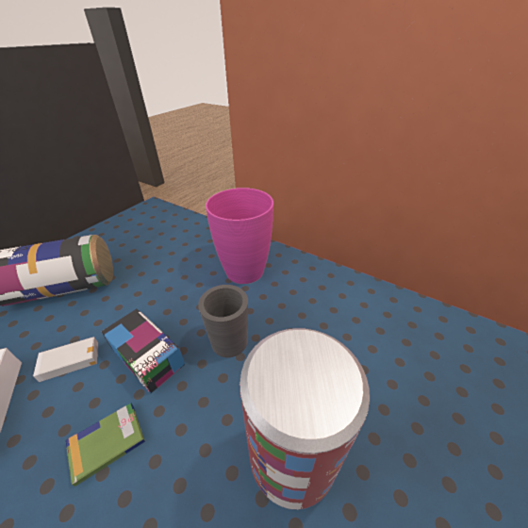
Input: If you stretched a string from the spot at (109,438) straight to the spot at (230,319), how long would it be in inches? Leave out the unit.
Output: 5.3
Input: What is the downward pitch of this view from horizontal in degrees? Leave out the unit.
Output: 40
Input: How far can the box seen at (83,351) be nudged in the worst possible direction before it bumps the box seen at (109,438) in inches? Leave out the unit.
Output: 2.5
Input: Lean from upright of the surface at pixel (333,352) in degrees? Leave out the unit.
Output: 90
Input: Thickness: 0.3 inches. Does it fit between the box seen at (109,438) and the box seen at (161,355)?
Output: Yes.
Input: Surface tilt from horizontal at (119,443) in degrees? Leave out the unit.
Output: 0
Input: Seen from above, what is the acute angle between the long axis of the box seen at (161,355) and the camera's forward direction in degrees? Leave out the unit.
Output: 48
